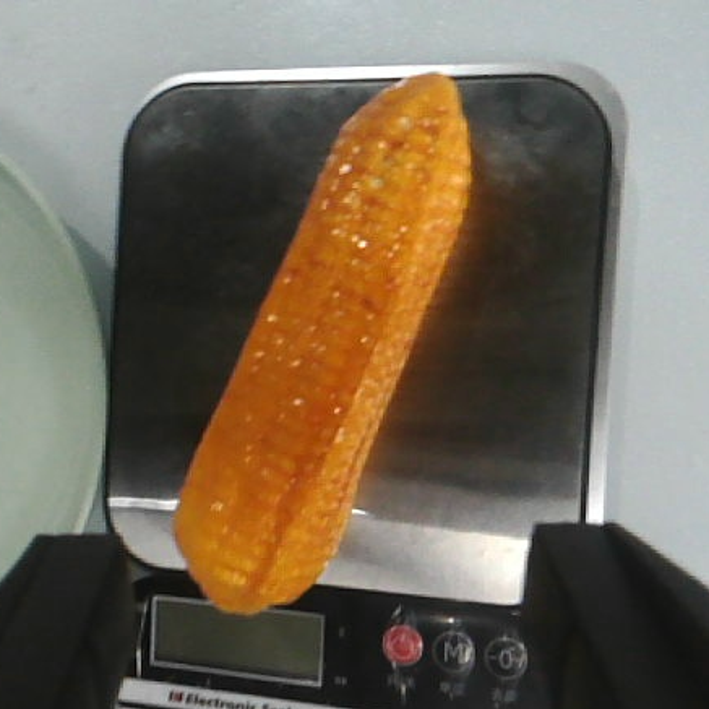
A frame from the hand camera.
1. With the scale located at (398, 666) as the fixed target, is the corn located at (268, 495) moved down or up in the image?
down
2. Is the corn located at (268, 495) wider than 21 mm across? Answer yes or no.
yes
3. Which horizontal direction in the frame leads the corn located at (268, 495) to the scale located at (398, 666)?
right
